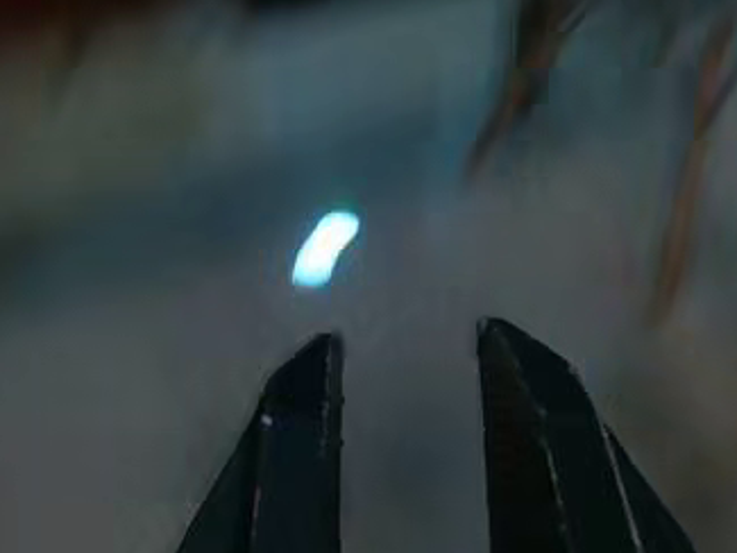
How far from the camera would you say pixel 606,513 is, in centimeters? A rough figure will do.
8cm
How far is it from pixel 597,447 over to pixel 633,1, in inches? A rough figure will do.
37in
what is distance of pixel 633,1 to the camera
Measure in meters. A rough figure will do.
0.93m
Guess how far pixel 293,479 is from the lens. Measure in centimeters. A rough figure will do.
8cm
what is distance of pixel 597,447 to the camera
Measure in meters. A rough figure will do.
0.09m
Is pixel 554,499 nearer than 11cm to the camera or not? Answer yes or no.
yes
